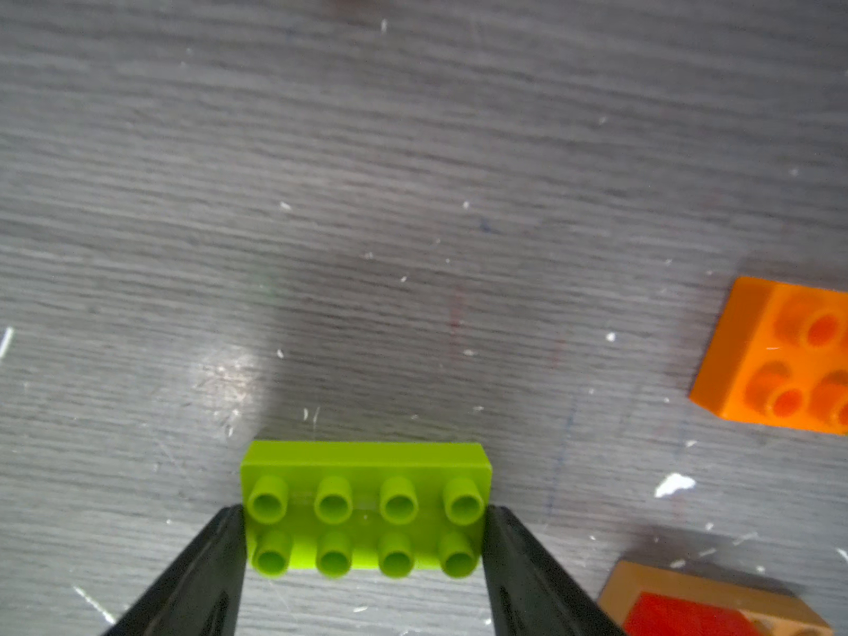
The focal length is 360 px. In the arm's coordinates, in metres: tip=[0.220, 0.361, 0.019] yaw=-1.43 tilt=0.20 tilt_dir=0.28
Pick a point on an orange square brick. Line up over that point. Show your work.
Orange square brick: pixel (795, 359)
Spot straight below the gripper: (377, 522)
Error right in the picture ≈ 0.094 m
Error up in the picture ≈ 0.046 m
Picture right, in the arm's axes = (cos(yaw), sin(yaw)) = (cos(-1.43), sin(-1.43)) = (0.140, -0.990)
Picture up, in the arm's axes = (-sin(yaw), cos(yaw)) = (0.990, 0.140)
Move = error right × picture right + error up × picture up = 0.094 × (0.140, -0.990) + 0.046 × (0.990, 0.140) = (0.059, -0.087) m
Target = tip + move = (0.220, 0.361) + (0.059, -0.087) = (0.279, 0.274) m
Length of the move = √(0.059² + (-0.087)²) = 0.105 m
Lined up already (within 0.02 m)? 0.105 ≥ 0.02, so no
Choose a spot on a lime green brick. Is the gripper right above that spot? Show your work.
Lime green brick: pixel (364, 494)
Spot straight below the gripper: (377, 522)
Error right in the picture ≈ -0.003 m
Error up in the picture ≈ 0.012 m
Picture right, in the arm's axes = (cos(yaw), sin(yaw)) = (cos(-1.43), sin(-1.43)) = (0.140, -0.990)
Picture up, in the arm's axes = (-sin(yaw), cos(yaw)) = (0.990, 0.140)
Move = error right × picture right + error up × picture up = -0.003 × (0.140, -0.990) + 0.012 × (0.990, 0.140) = (0.011, 0.005) m
Target = tip + move = (0.220, 0.361) + (0.011, 0.005) = (0.231, 0.366) m
Length of the move = √(0.011² + 0.005²) = 0.012 m
Lined up (within 0.02 m)? 0.012 < 0.02, so yes
